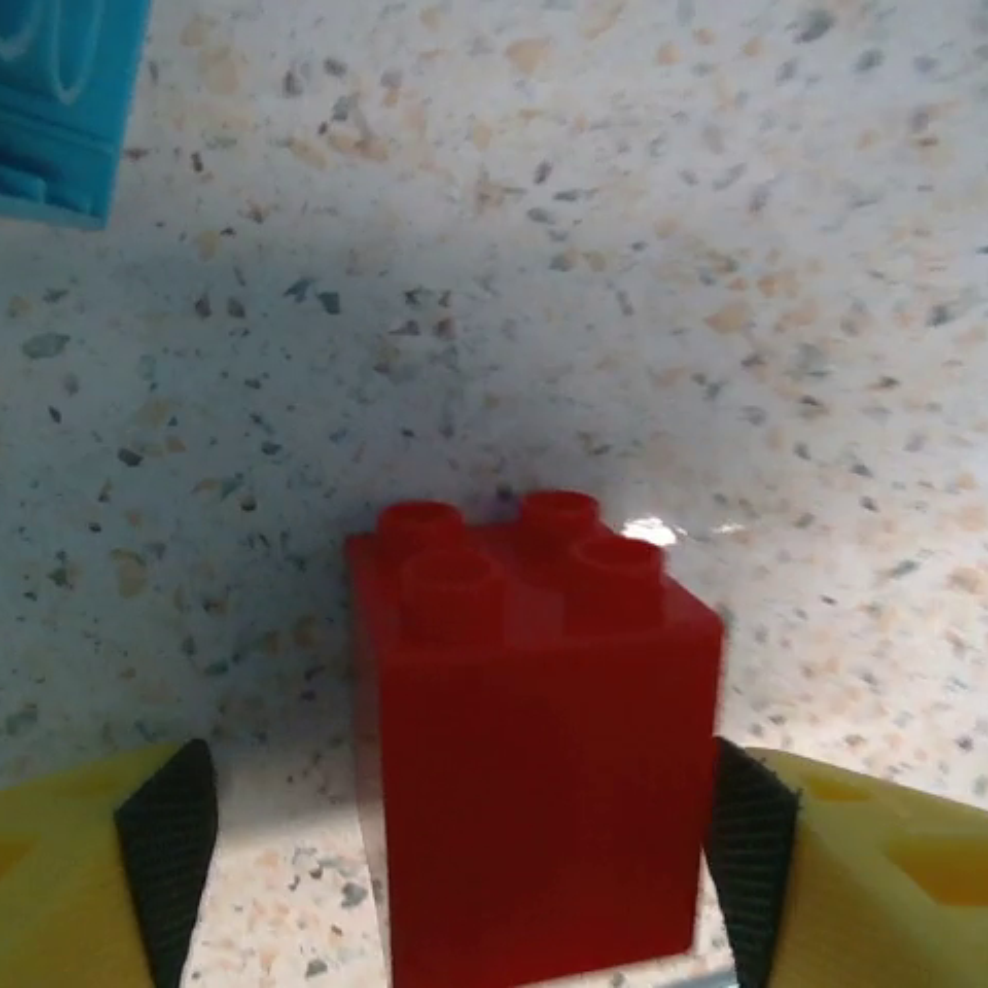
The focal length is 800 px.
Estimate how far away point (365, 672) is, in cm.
7.7
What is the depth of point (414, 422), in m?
0.092
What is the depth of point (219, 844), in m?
0.102
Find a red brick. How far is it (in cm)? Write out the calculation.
Position in the image: (532, 762)
Endpoints: (381, 752), (715, 717)
Span in pixels = √((715 - 381)² + (752 - 717)²) = 336 px
Actual span ≈ 3.1 cm
Depth = focal length × actual span / span in pixels = 800 × 3.1 / 336 = 7.4 cm
